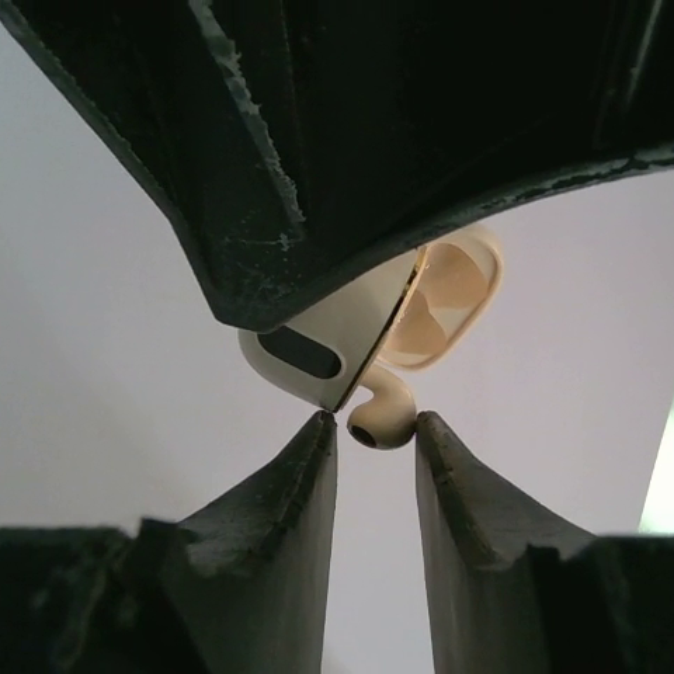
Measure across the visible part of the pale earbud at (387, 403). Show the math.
Physical size ≈ 1.8 cm
Edges: (374, 447), (396, 377)
Size in the image = √((396 − 374)² + (447 − 377)²) = 73 px
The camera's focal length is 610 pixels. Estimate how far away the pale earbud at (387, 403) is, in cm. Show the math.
Depth = focal length × physical size ÷ size in the image = 610 × 1.8 ÷ 73 = 15.0 cm
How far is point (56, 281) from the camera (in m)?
0.64
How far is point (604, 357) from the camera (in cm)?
76.1
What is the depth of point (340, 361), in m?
0.13
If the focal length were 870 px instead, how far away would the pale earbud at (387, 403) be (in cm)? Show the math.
Depth = focal length × physical size ÷ size in the image = 870 × 1.8 ÷ 73 = 21.5 cm
